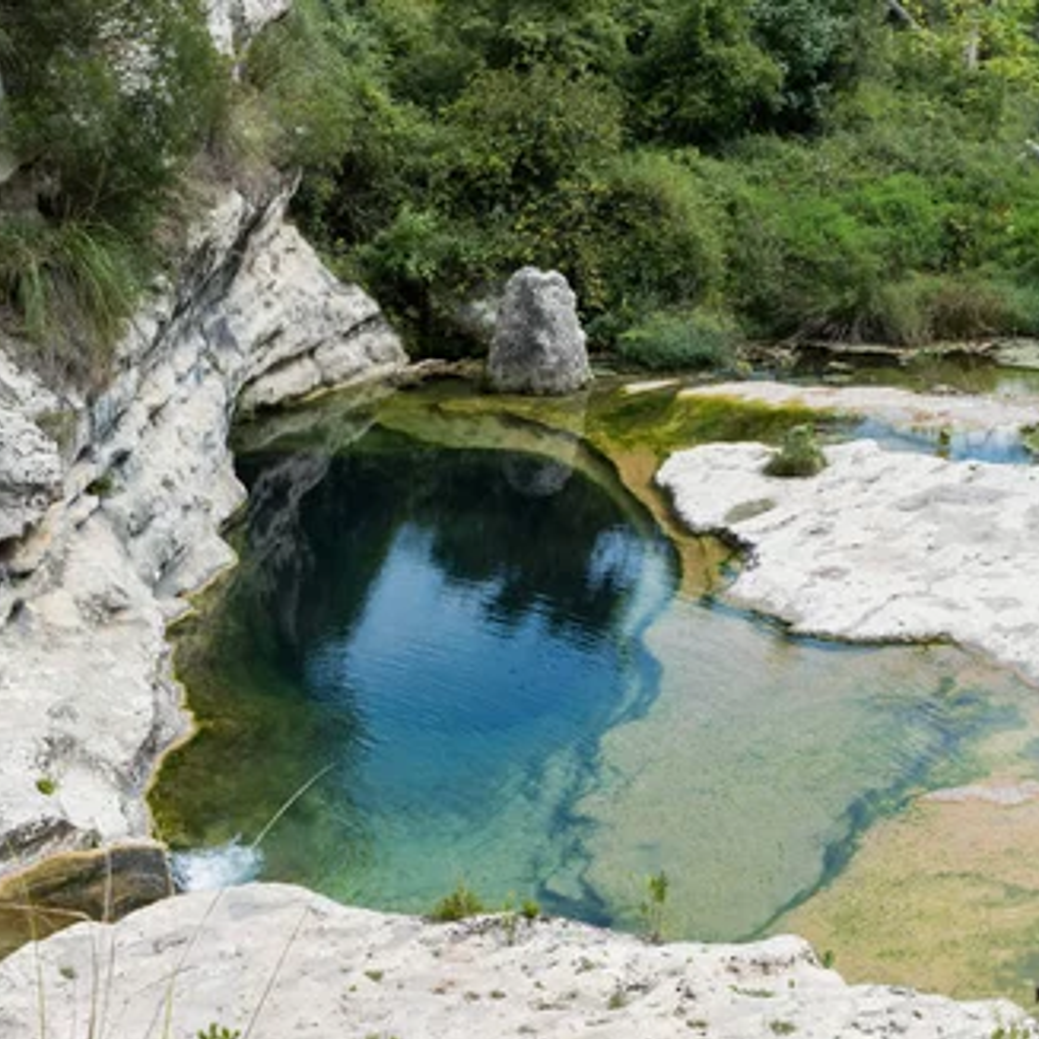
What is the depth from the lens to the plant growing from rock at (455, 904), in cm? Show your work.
Opposite edges: (433, 921), (470, 886)
Real size across the view ≈ 29.7 cm
Size in pixels = √((470 - 433)² + (921 - 886)²) = 51 px
Focal length ≈ 1480 px
Depth = focal length × real size / size in pixels = 1480 × 29.7 / 51 = 861.9 cm
